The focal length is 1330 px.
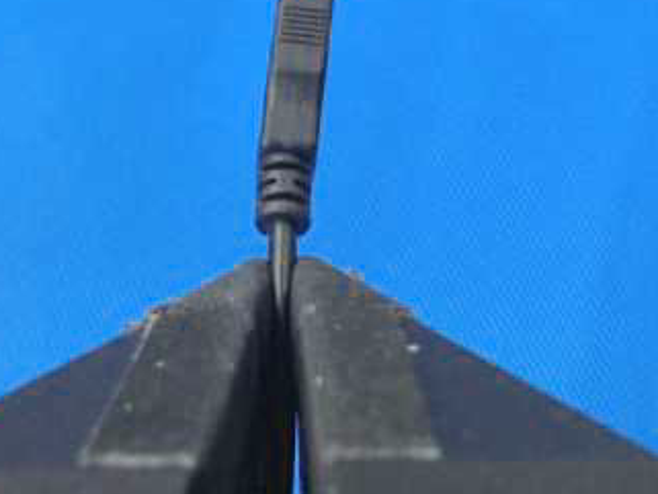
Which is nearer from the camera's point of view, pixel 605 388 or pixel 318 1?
pixel 318 1

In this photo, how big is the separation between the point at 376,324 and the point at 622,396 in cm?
15.4

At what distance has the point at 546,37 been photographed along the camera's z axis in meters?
0.313

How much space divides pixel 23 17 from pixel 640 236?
0.150 m

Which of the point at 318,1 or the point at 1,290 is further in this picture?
the point at 1,290

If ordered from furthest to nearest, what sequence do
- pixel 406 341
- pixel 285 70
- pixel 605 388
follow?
1. pixel 605 388
2. pixel 285 70
3. pixel 406 341

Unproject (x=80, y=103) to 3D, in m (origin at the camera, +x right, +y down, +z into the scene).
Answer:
(-0.056, -0.032, 0.299)

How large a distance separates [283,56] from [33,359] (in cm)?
12.2

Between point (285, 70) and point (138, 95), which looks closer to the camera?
point (285, 70)

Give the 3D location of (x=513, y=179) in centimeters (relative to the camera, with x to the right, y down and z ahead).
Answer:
(4.0, -1.5, 29.1)

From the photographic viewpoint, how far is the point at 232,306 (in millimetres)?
130

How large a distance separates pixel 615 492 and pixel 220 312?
5.6 cm

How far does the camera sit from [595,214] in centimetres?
28.6

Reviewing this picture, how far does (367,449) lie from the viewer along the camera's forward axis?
86 millimetres

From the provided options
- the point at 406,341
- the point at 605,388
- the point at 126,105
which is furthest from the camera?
the point at 126,105

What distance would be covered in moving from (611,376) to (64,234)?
116 millimetres

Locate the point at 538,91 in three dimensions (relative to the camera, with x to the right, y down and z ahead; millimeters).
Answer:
(47, -35, 304)

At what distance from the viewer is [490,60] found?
1.013 ft

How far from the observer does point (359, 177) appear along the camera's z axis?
0.951 feet

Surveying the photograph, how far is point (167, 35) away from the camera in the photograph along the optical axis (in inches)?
12.20

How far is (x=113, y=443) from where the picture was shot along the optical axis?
3.42 inches

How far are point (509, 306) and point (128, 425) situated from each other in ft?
0.622

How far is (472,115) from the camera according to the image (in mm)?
300
